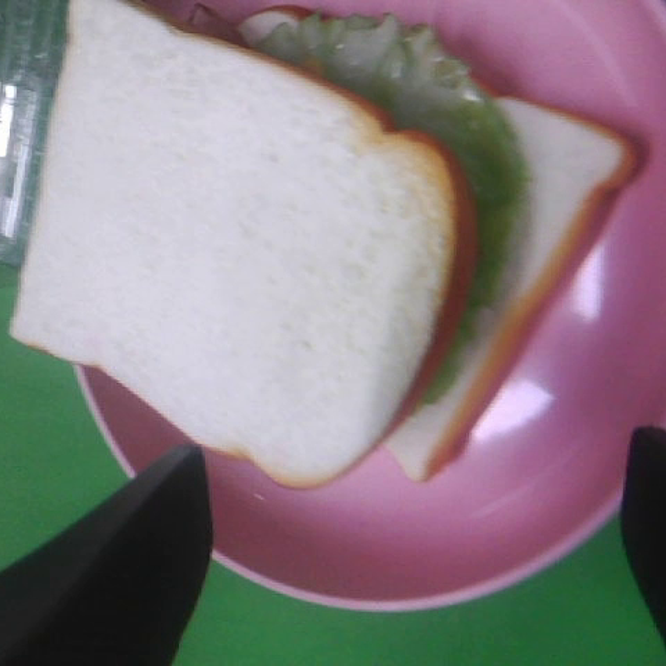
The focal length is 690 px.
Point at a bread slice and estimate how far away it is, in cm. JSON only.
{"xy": [249, 250], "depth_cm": 17.7}
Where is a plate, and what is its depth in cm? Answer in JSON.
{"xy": [613, 361], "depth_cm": 18.7}
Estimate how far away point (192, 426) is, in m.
0.191
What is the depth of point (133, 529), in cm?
9.1
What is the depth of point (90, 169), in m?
0.193
